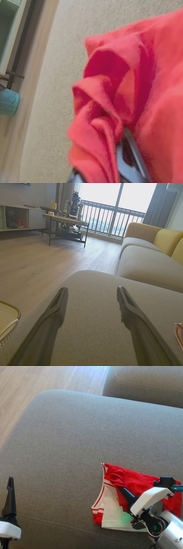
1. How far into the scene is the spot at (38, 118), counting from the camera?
Judging by eye, the spot at (38, 118) is 359 mm from the camera.
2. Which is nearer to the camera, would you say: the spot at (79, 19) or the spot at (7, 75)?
Of the spot at (79, 19) and the spot at (7, 75), the one in front from the camera's view is the spot at (79, 19).
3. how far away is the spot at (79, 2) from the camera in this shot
In this image, the depth of the spot at (79, 2) is roughly 337 mm.
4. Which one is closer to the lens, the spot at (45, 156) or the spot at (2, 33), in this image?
Weighing the spot at (45, 156) against the spot at (2, 33) for camera distance, the nearer is the spot at (45, 156).
